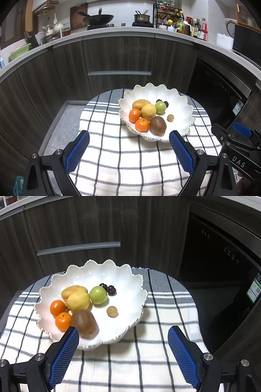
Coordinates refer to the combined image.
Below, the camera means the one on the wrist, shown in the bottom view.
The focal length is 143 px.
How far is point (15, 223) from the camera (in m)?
0.66
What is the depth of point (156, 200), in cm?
65.4
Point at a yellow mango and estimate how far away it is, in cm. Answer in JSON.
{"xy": [73, 291], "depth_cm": 37.4}
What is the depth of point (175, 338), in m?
0.10
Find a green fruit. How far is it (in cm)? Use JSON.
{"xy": [98, 295], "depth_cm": 35.5}
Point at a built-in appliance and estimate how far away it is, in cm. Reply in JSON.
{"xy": [225, 251], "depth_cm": 42.0}
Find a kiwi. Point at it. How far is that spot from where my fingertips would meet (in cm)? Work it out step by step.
Where the fingertips would meet: pixel (124, 328), depth ≈ 12.9 cm
Kiwi: pixel (85, 323), depth ≈ 28.7 cm
Forward = object depth − fingertip depth = 28.7 − 12.9 = 15.8 cm
Right of the fingertips ≈ -8.1 cm
Down from the fingertips ≈ 3.4 cm
Total distance = √(forward² + right² + down²) = √(15.8² + (-8.1)² + 3.4²) = 18.1 cm
